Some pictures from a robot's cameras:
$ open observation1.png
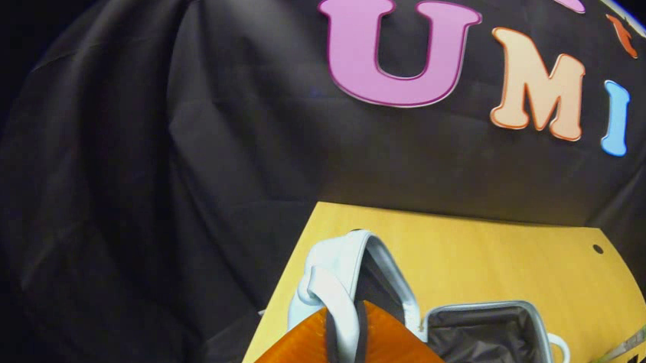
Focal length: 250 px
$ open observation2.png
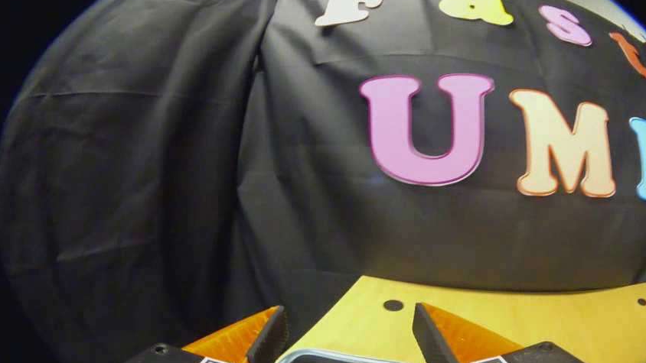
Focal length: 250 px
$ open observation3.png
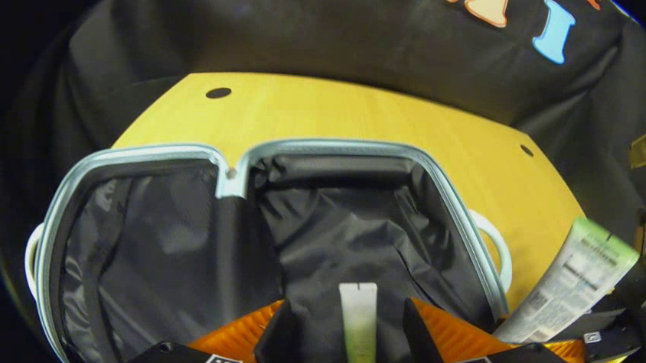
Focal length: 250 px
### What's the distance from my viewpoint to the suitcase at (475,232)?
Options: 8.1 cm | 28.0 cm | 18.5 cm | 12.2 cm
18.5 cm

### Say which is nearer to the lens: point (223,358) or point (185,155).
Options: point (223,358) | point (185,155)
point (223,358)

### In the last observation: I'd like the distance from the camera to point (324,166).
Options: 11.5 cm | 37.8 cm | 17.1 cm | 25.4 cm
25.4 cm

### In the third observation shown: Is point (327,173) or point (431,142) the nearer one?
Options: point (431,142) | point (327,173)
point (327,173)

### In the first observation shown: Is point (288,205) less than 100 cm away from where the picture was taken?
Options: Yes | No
Yes

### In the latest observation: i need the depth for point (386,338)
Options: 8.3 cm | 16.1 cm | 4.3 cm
16.1 cm

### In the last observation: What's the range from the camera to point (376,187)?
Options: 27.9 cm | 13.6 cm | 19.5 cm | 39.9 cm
27.9 cm

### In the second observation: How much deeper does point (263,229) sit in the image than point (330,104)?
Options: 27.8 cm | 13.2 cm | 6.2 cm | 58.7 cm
13.2 cm

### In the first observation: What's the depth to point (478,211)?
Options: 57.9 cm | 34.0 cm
57.9 cm

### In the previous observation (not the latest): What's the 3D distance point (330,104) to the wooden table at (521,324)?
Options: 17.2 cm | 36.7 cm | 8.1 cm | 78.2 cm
78.2 cm

